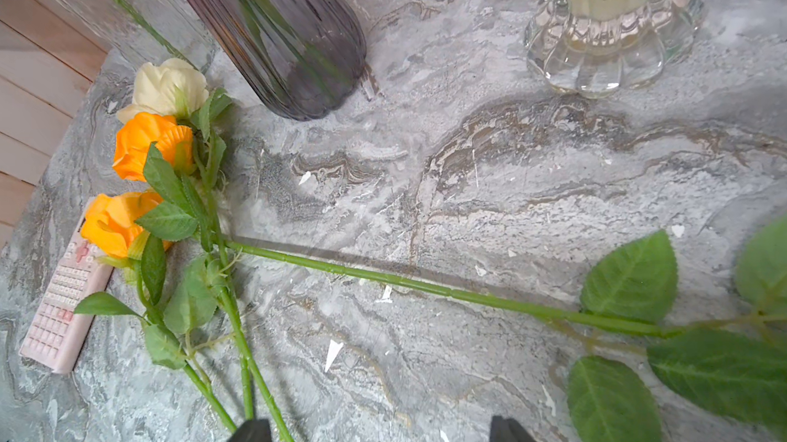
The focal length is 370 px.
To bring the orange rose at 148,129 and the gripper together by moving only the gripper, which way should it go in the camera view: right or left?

left

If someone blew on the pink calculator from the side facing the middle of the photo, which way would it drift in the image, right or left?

left

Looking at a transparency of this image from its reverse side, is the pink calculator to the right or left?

right

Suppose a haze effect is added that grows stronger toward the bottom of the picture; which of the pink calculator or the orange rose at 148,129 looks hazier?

the pink calculator

